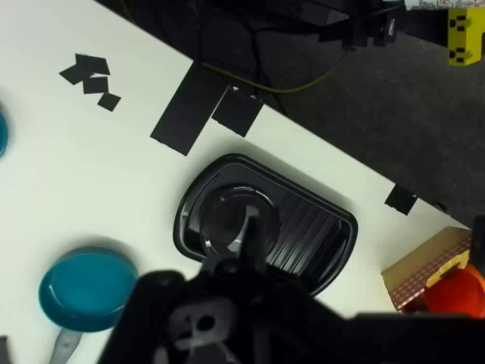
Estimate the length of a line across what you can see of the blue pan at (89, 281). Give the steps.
True size ≈ 10.8 cm
Opposite edges: (53, 266), (103, 330)
Apparent size = √((103 - 53)² + (330 - 266)²) = 81 px
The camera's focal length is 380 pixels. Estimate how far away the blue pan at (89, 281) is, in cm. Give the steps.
Distance from the camera = focal length · true size / apparent size = 380 · 10.8 / 81 = 50.7 cm
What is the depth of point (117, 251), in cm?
50.3
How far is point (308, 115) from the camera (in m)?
1.29
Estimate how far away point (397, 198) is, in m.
0.58
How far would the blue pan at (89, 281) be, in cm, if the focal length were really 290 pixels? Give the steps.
Distance from the camera = focal length · true size / apparent size = 290 · 10.8 / 81 = 38.7 cm
